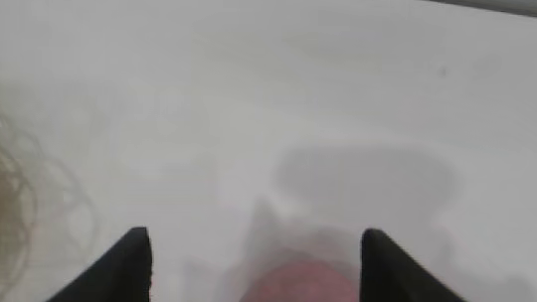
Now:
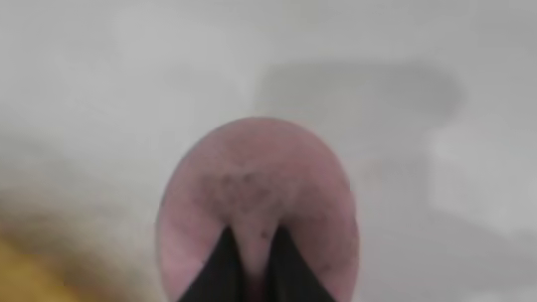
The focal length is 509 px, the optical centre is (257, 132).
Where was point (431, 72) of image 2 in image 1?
[326, 187]
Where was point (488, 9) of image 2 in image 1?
[360, 132]
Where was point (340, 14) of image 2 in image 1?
[249, 150]
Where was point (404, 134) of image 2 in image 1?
[314, 242]
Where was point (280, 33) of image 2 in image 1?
[205, 171]
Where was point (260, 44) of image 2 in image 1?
[190, 182]
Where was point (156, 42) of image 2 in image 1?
[107, 192]
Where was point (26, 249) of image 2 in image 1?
out of view
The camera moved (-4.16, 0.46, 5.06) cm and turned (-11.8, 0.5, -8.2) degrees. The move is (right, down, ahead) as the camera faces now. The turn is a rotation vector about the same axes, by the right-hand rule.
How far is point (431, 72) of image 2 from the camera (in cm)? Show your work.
Same point in image 1: (326, 187)
Lens distortion: small
Without the rotation = (326, 187) rotated by (11.8, -0.5, 8.2) degrees = (320, 91)
Disparity in x = 320 − 431 = -111 px
Pixels from centre = 320 − 257 = 63 px
Depth = (focal length × move right − pixels from centre × move ahead) / disparity = (509 × (-4.16) − 63 × 5.06) / (-111) = (-2117.44 − 318.78) / (-111) = -2436.22 / (-111) = 21.9 cm
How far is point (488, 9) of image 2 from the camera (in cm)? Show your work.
Same point in image 1: (360, 132)
Lens distortion: small
Without the rotation = (360, 132) rotated by (11.8, -0.5, 8.2) degrees = (364, 41)
Disparity in x = 364 − 488 = -124 px
Pixels from centre = 364 − 257 = 107 px
Depth = (focal length × move right − pixels from centre × move ahead) / disparity = (509 × (-4.16) − 107 × 5.06) / (-124) = (-2117.44 − 541.42) / (-124) = -2658.86 / (-124) = 21.4 cm
